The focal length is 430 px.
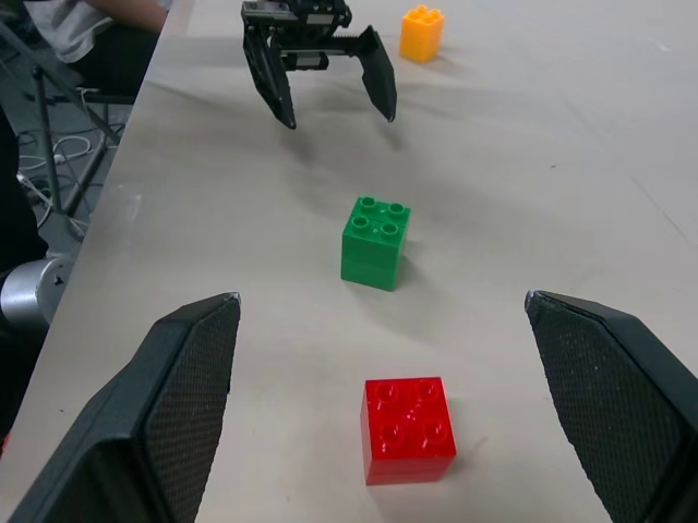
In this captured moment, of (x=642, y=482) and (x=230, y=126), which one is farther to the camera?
(x=230, y=126)

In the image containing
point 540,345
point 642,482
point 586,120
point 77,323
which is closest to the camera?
point 642,482

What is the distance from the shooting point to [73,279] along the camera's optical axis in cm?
24.4

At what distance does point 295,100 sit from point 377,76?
9.0cm

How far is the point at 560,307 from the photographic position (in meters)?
0.09

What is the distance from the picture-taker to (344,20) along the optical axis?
306 mm

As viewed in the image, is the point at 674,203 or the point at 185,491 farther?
the point at 674,203

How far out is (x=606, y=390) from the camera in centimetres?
7.2

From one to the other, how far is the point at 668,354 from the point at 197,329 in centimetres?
7.6

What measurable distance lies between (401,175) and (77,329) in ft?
0.73

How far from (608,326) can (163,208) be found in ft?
0.89

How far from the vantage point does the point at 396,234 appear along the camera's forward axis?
217mm

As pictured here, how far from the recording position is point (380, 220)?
22.7cm

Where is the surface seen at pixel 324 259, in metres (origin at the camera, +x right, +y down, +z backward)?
(-0.012, -0.001, -0.256)

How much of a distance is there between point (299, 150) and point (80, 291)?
175mm

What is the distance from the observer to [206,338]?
7.8cm

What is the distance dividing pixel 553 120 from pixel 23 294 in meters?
0.47

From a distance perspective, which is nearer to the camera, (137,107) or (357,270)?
(357,270)

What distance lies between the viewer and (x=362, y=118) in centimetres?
35.7

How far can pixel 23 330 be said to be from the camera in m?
0.35

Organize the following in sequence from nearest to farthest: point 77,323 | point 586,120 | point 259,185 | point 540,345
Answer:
1. point 540,345
2. point 77,323
3. point 259,185
4. point 586,120

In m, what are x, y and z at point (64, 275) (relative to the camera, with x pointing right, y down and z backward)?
(-0.246, 0.013, -0.375)

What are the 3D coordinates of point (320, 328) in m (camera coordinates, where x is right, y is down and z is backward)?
(-0.013, 0.035, -0.226)
